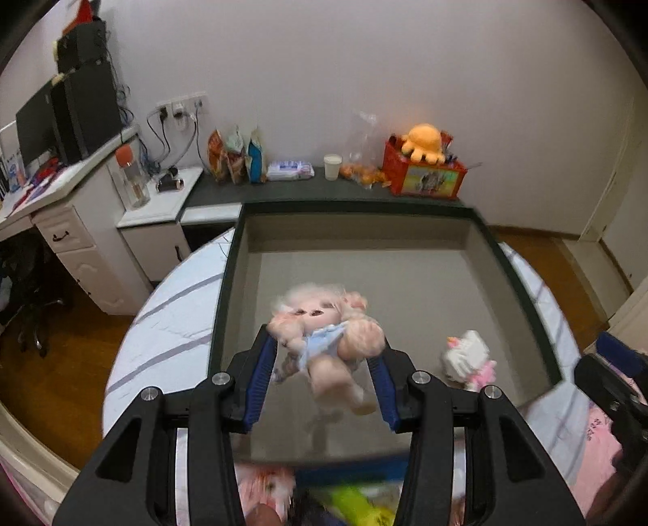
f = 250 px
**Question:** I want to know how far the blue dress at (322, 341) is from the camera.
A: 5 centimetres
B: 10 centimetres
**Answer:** B

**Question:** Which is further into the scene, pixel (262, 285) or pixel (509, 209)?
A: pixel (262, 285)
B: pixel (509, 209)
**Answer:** B

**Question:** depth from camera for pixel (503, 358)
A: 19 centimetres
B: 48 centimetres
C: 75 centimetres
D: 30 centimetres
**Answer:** A

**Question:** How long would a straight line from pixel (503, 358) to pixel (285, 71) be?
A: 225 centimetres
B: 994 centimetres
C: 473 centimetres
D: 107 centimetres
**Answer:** D

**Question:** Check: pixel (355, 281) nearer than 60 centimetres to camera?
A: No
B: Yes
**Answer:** B

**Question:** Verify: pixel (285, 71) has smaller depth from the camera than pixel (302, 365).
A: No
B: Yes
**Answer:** A

